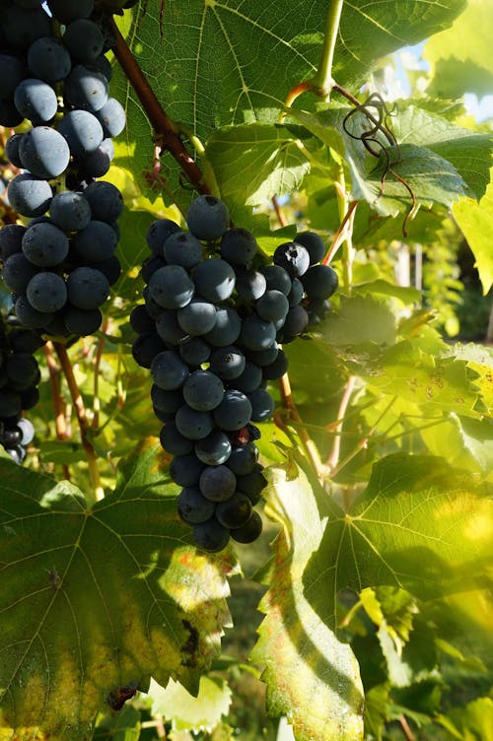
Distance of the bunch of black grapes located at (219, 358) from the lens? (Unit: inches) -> The depth is 13.2 inches.
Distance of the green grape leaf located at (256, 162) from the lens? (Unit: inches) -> The depth is 14.6 inches.
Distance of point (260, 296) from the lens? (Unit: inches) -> The depth is 13.2 inches.
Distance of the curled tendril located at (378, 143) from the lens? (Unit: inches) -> The depth is 14.1 inches.
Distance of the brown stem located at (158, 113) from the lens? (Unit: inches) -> The depth is 14.2 inches.
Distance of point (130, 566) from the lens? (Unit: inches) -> The depth is 15.7 inches.
